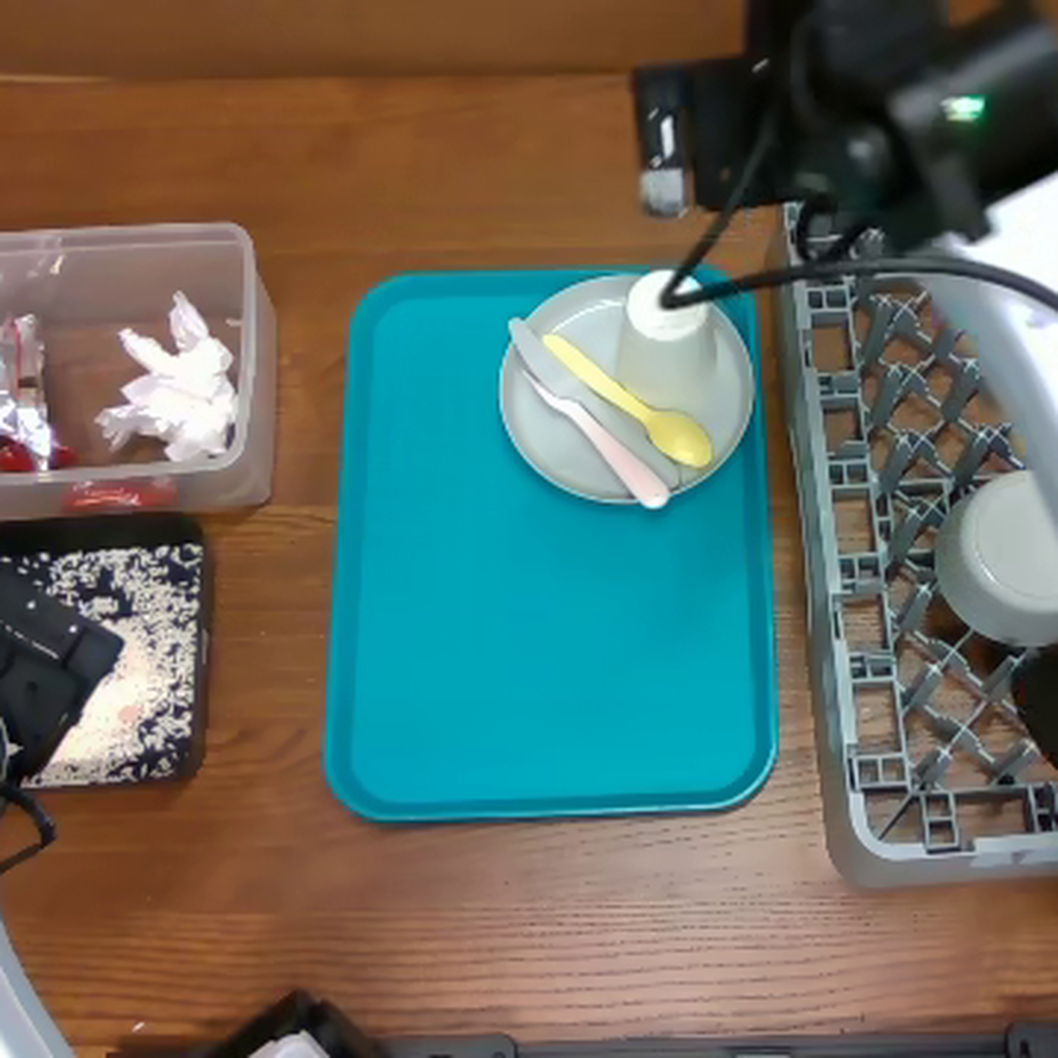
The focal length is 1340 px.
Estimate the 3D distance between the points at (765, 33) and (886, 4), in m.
0.051
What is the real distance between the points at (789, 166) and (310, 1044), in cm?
48.6
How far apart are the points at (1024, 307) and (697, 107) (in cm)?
22.0
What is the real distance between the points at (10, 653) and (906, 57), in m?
0.443
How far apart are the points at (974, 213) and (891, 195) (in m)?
0.032
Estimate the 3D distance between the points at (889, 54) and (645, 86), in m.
0.157
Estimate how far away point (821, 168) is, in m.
0.492
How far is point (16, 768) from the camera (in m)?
0.569
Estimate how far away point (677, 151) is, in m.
0.639
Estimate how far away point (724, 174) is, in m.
0.627
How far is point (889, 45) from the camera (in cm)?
50.6
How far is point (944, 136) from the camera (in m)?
0.456
